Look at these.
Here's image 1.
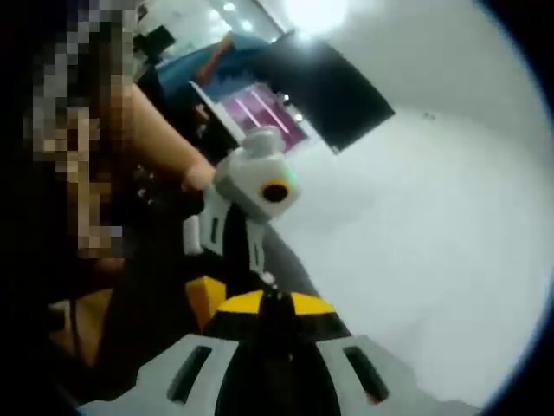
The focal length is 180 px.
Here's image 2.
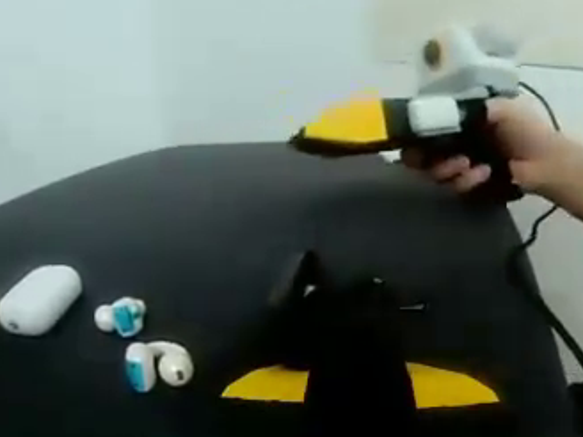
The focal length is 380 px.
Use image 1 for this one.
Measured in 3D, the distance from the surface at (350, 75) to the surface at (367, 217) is 66 centimetres.
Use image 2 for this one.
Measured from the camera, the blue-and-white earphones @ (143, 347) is 14 centimetres away.
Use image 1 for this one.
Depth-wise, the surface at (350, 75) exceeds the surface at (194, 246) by 47 centimetres.
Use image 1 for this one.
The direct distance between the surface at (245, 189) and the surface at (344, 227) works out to 79 centimetres.
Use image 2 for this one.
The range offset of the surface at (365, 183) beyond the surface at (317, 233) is 11 centimetres.
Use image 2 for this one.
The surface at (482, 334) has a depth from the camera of 14 centimetres.
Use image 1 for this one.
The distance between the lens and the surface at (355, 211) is 89 centimetres.
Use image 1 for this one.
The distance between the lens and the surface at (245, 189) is 16 centimetres.
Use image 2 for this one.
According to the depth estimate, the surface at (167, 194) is 42 centimetres from the camera.
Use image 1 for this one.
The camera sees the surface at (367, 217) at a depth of 82 centimetres.
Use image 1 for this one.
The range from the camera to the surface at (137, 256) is 11 centimetres.
